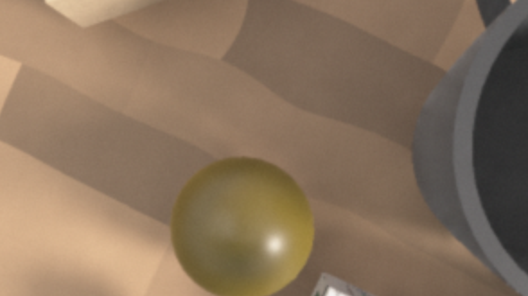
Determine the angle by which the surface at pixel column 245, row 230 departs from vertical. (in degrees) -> 81°
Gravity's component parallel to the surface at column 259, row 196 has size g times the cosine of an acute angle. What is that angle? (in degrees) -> 54°
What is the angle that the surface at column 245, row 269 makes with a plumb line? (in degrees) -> 64°
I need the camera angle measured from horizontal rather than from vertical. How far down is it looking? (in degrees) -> 87°
